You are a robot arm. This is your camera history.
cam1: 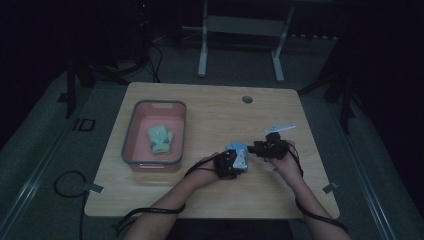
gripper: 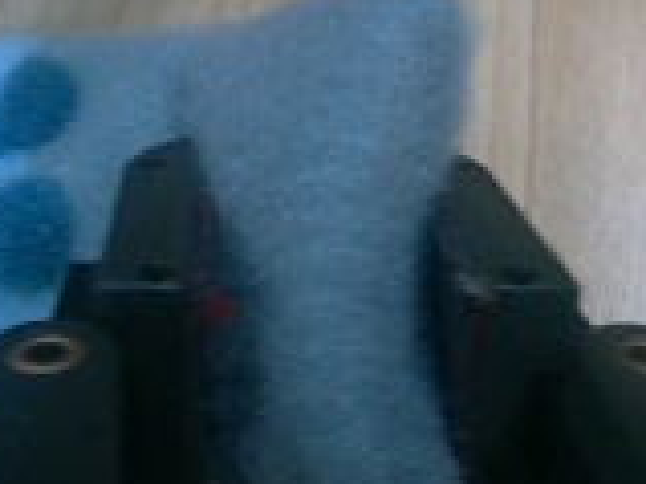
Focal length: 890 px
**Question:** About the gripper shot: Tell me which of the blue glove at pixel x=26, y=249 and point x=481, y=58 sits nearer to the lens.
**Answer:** the blue glove at pixel x=26, y=249

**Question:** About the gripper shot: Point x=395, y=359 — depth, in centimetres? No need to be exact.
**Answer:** 8 centimeters

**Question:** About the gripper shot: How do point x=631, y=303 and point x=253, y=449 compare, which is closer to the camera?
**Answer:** point x=253, y=449

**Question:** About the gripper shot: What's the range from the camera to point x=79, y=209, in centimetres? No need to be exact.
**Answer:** 10 centimeters

